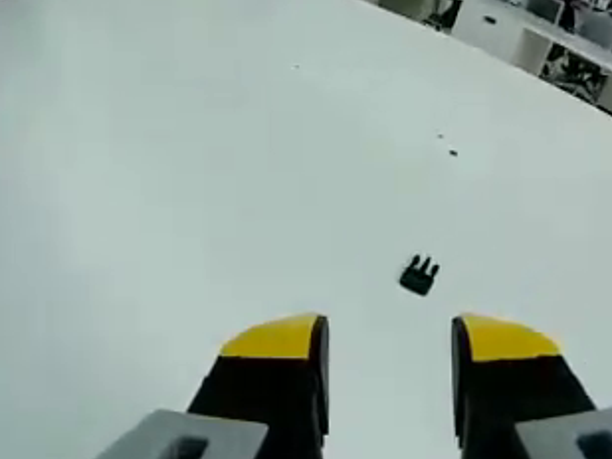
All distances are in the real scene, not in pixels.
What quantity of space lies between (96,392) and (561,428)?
0.182 meters

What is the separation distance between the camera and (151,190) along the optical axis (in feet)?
0.905

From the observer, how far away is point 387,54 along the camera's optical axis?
0.632m

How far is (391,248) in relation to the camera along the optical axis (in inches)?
11.06

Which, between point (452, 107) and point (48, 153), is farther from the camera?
point (452, 107)

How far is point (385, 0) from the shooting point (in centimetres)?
275.5

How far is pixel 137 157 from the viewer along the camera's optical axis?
29.8 centimetres

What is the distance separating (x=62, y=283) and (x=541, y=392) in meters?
0.224

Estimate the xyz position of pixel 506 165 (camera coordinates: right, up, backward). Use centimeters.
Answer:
(21.5, 6.5, -41.1)

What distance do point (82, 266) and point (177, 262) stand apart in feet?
0.190

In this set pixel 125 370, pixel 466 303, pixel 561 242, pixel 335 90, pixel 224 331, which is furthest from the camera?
pixel 335 90

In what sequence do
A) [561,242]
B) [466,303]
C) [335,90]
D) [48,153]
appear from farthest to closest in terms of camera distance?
[335,90] > [561,242] > [48,153] > [466,303]

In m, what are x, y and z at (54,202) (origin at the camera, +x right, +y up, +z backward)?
(-0.169, 0.008, -0.243)

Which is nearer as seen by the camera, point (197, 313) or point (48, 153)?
point (197, 313)

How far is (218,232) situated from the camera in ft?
0.859

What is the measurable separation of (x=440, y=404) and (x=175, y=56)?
0.447 m

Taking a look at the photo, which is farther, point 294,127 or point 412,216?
point 294,127

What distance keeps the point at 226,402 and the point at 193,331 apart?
13.4cm

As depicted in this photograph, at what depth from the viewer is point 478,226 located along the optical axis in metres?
0.316

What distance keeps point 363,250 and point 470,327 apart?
0.176 metres

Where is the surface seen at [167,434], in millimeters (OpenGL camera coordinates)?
(-26, -38, -67)

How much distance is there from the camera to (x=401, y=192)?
333 mm

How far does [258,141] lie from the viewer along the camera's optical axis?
34.9 cm
